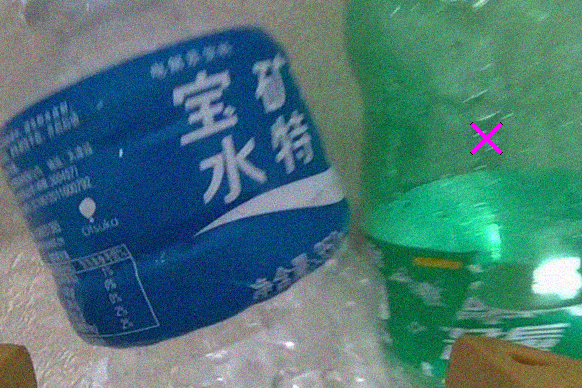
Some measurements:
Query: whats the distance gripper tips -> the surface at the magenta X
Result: 6.7 cm
